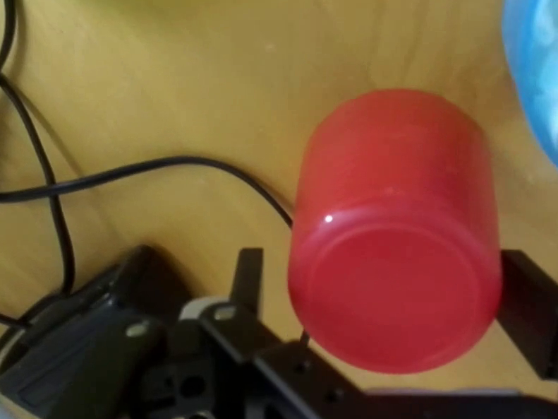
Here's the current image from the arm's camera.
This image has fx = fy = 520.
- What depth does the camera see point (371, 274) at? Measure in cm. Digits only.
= 13.9
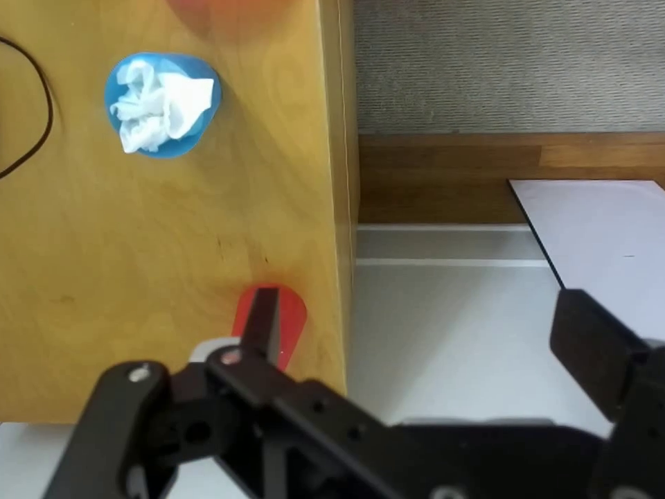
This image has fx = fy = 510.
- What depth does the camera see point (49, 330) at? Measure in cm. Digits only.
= 59.0
